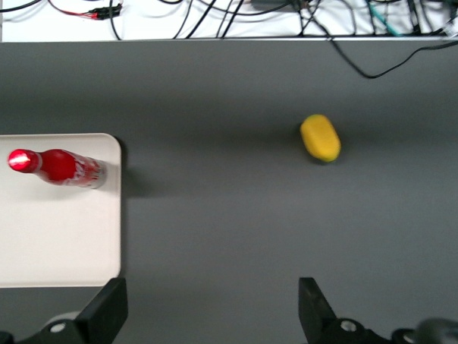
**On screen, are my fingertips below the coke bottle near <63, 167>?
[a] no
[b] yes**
[b]

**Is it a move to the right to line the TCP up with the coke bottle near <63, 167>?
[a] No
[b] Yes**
[a]

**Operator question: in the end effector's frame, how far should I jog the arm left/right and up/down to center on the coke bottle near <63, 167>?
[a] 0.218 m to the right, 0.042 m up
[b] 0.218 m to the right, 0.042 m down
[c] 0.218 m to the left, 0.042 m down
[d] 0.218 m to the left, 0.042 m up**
[d]

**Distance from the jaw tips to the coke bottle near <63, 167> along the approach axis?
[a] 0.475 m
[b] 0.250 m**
[b]

